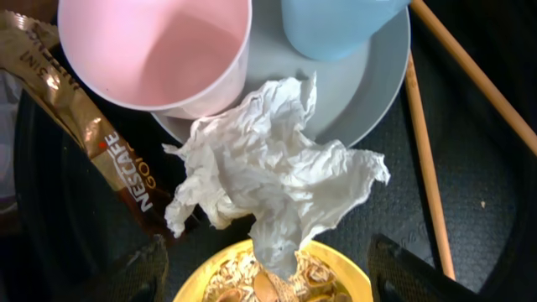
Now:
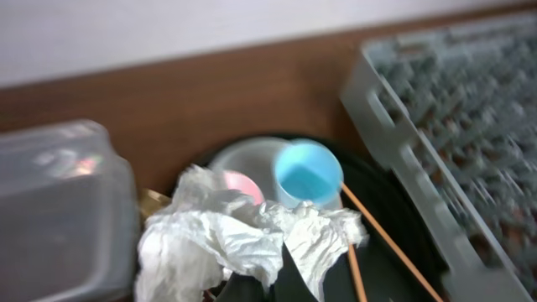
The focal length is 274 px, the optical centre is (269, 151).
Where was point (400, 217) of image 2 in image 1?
[516, 69]
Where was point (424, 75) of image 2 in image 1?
out of view
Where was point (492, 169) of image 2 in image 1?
out of view
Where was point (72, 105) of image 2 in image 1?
out of view
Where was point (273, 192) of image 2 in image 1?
[281, 23]
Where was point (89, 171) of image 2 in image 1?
out of view
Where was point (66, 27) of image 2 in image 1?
out of view
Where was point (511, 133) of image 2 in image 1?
out of view
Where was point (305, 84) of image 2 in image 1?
out of view
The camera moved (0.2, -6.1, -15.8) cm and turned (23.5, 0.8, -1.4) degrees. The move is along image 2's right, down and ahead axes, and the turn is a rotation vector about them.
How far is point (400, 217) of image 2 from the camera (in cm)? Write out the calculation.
Match in image 1: (516, 69)
Lens distortion: small
With the camera's turn undone = (516, 69) rotated by (-23.5, -0.8, 1.4) degrees = (502, 190)
Shift in x = 502 − 400 = 102 px
Pixels from centre = 502 − 269 = 233 px
Depth = (focal length × move right − pixels from centre × move ahead) / shift = (274 × 0.2 − 233 × (-15.8)) / 102 = (54.8 − (-3681.4)) / 102 = 3736.2 / 102 = 36.6 cm
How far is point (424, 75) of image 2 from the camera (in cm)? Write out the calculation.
Match in image 1: out of view, so can't triangulate
Depth ≈ 47.5 cm
